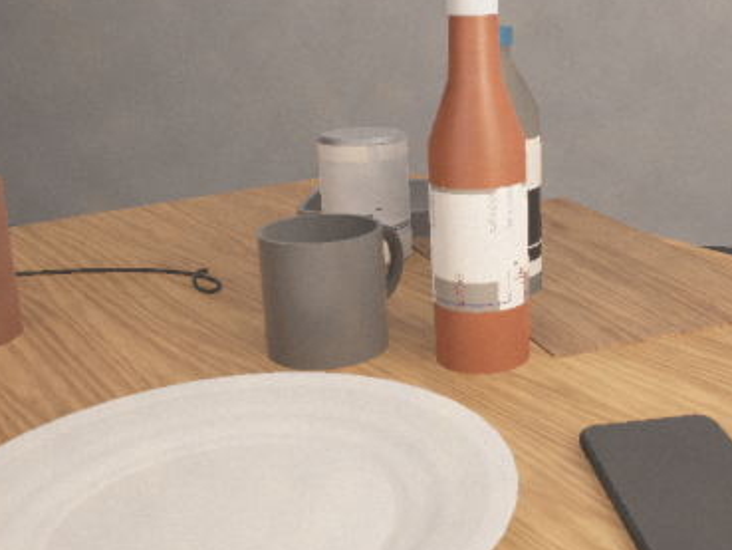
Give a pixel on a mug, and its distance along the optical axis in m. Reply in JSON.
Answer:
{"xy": [326, 288], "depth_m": 0.606}

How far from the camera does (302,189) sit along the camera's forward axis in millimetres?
1146

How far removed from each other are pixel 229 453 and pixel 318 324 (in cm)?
12.1

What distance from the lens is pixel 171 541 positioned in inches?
17.40

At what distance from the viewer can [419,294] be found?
75.0 cm

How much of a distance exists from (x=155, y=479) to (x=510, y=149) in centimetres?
25.8

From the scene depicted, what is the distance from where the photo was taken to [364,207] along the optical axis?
801 millimetres

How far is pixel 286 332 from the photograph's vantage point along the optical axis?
622 mm

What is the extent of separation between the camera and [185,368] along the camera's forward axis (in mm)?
642

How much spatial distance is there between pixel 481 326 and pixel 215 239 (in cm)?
42.4

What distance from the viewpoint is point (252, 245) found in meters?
0.920

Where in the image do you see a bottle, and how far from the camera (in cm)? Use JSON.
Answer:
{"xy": [479, 199], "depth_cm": 56.3}

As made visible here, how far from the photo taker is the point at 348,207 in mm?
804

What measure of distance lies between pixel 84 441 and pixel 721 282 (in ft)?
1.514

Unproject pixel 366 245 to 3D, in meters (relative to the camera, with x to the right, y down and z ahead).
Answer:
(0.001, -0.019, 0.611)

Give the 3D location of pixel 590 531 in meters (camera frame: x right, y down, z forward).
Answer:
(0.098, 0.112, 0.423)
